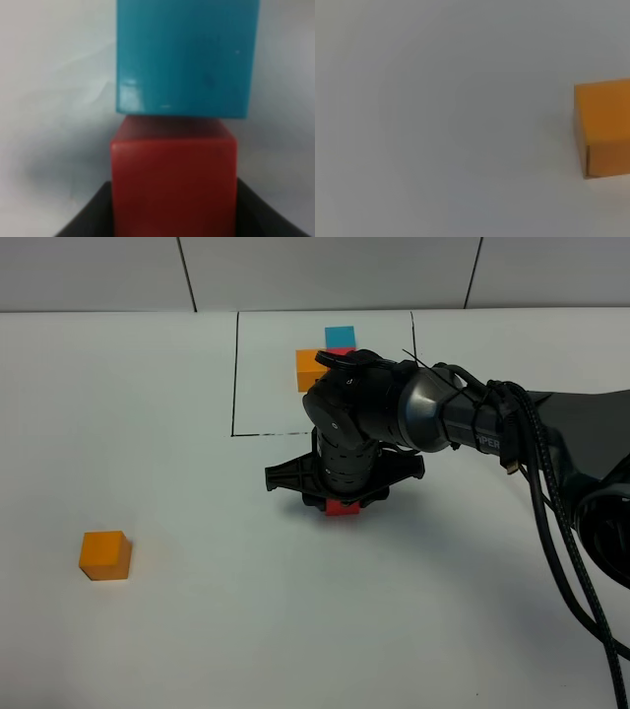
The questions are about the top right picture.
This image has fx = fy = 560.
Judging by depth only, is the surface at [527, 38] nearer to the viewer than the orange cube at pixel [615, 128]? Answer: no
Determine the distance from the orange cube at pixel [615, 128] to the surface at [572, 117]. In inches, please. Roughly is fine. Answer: 2 in
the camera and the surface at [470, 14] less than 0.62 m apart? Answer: yes
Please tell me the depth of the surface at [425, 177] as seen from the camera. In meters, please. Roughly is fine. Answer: 0.37 m
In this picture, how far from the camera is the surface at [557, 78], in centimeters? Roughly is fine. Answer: 40 cm
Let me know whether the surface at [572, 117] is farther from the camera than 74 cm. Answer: no
